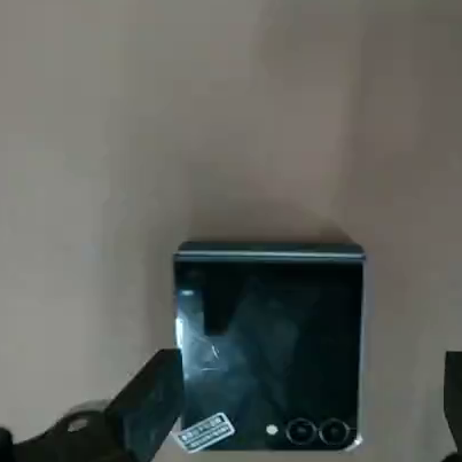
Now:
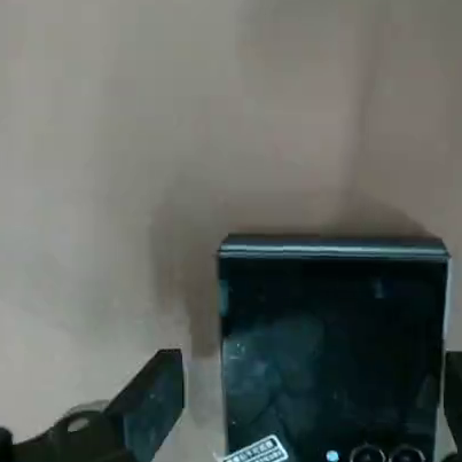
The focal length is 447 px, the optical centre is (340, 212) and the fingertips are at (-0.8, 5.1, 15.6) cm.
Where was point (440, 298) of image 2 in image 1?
[358, 295]
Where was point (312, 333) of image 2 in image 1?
[255, 326]
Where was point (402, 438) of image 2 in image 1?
[331, 413]
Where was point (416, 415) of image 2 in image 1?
[342, 394]
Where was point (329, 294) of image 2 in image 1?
[267, 292]
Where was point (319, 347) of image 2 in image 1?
[261, 338]
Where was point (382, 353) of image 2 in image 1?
[312, 342]
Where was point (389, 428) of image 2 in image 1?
[319, 405]
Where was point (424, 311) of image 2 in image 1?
[345, 306]
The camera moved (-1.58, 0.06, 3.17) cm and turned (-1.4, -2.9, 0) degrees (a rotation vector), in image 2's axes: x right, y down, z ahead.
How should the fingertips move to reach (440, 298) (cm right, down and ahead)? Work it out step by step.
In image 1: (358, 295)
Lens distortion: small
With the camera's turn undone = (358, 295) rotated by (1.4, 2.9, 0) degrees = (381, 284)
Shift in x = 381 − 440 = -59 px
Pixels from centre = 381 − 340 = 41 px
Depth = (focal length × move right − pixels from centre × move ahead) ÷ shift = (447 × (-1.58) − 41 × 3.17) ÷ (-59) = (-706.26 − 129.97) ÷ (-59) = -836.23 ÷ (-59) = 14.2 cm
Right of the camera = (x − centre x) × depth ÷ focal length = (440 − 340) × 14.2 ÷ 447 = 3.2 cm
Down from the camera = (y − centre y) × depth ÷ focal length = (298 − 212) × 14.2 ÷ 447 = 2.7 cm
From the fingertips = (right, down, depth) − fingertips = (3.2, 2.7, 14.2) − (-0.8, 5.1, 15.6) = (4.0, -2.4, -1.4) cm
Between the fingers? no
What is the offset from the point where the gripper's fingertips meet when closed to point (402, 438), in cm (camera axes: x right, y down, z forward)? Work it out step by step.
In image 1: (331, 413)
Lens distortion: small
With the camera's turn undone = (331, 413) rotated by (1.4, 2.9, 0) degrees = (354, 400)
Shift in x = 354 − 402 = -48 px
Pixels from centre = 354 − 340 = 14 px
Depth = (focal length × move right − pixels from centre × move ahead) ÷ shift = (447 × (-1.58) − 14 × 3.17) ÷ (-48) = (-706.26 − 44.38) ÷ (-48) = -750.64 ÷ (-48) = 15.6 cm
Right of the camera = (x − centre x) × depth ÷ focal length = (402 − 340) × 15.6 ÷ 447 = 2.2 cm
Down from the camera = (y − centre y) × depth ÷ focal length = (438 − 212) × 15.6 ÷ 447 = 7.9 cm
From the fingertips = (right, down, depth) − fingertips = (2.2, 7.9, 15.6) − (-0.8, 5.1, 15.6) = (3.0, 2.8, 0.0) cm
Between the fingers? no
